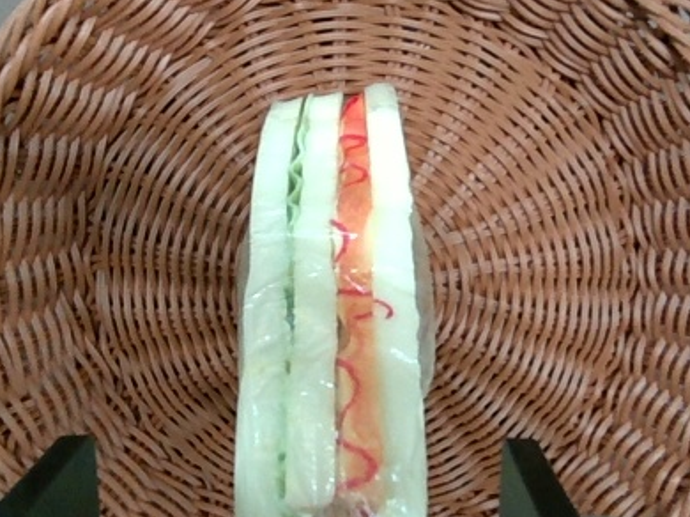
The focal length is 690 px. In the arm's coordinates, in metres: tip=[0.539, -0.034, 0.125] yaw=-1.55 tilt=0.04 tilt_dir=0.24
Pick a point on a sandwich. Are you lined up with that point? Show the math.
Sandwich: pixel (328, 328)
Going straight down, the gripper lands at: (305, 439)
Offset right in the image ≈ 0.005 m
Offset up in the image ≈ 0.022 m
Image right, in the arm's axes = (cos(yaw), sin(yaw)) = (cos(-1.55), sin(-1.55)) = (0.021, -1.000)
Image up, in the arm's axes = (-sin(yaw), cos(yaw)) = (1.000, 0.021)
Move = offset right × image right + offset up × image up = 0.005 × (0.021, -1.000) + 0.022 × (1.000, 0.021) = (0.022, -0.005) m
Target = tip + move = (0.539, -0.034) + (0.022, -0.005) = (0.561, -0.039) m
Length of the move = √(0.022² + (-0.005)²) = 0.023 m
Lined up (within 0.02 m)? 0.023 ≥ 0.02, so no
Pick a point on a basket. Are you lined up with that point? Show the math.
Basket: pixel (616, 239)
Going straight down, the gripper lands at: (305, 439)
Offset right in the image ≈ 0.115 m
Offset up in the image ≈ 0.033 m
Image right, in the arm's axes = (cos(yaw), sin(yaw)) = (cos(-1.55), sin(-1.55)) = (0.021, -1.000)
Image up, in the arm's axes = (-sin(yaw), cos(yaw)) = (1.000, 0.021)
Move = offset right × image right + offset up × image up = 0.115 × (0.021, -1.000) + 0.033 × (1.000, 0.021) = (0.035, -0.114) m
Target = tip + move = (0.539, -0.034) + (0.035, -0.114) = (0.574, -0.148) m
Length of the move = √(0.035² + (-0.114)²) = 0.119 m
Lined up (within 0.02 m)? 0.119 ≥ 0.02, so no
